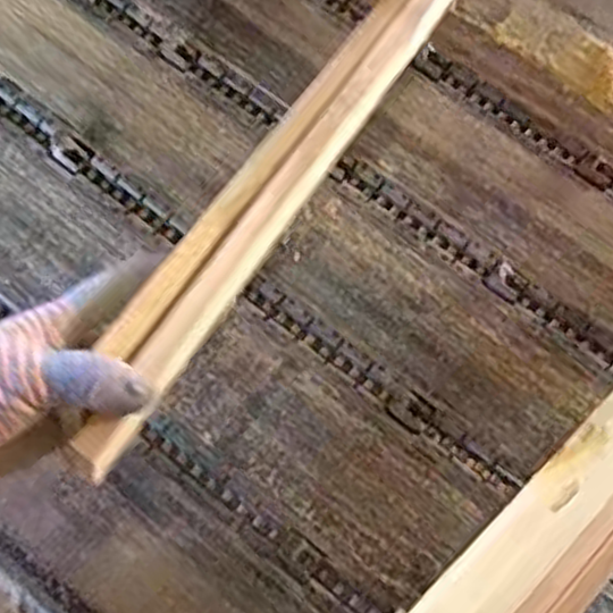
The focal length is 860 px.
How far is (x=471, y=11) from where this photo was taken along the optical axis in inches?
28.90

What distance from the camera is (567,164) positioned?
680mm

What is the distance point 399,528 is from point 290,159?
249mm

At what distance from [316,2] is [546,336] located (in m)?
0.351

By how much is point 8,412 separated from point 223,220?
149 mm

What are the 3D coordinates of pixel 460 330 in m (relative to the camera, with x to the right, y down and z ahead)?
(0.110, 0.017, 0.614)

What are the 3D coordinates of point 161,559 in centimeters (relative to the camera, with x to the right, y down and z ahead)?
(-9.1, 15.8, 54.1)

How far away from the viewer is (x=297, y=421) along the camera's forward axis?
579mm

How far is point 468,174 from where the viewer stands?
0.665 meters

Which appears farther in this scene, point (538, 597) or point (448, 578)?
point (448, 578)

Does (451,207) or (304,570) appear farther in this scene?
(451,207)

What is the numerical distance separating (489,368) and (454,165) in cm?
16.7

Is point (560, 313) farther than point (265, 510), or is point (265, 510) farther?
point (560, 313)

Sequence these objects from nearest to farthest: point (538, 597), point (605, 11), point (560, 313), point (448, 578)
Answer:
point (538, 597) → point (448, 578) → point (560, 313) → point (605, 11)

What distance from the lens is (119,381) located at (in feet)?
1.270

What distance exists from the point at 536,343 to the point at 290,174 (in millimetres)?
248

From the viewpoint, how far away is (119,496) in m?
0.548

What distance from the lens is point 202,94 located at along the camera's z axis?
2.250 feet

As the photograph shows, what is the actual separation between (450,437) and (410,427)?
0.091 ft

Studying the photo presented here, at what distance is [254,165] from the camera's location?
0.470 metres

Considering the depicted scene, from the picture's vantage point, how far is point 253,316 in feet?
1.986

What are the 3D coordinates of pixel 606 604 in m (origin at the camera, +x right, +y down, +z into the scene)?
(0.191, 0.189, 0.551)

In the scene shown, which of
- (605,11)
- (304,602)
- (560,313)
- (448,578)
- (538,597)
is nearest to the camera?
(538,597)
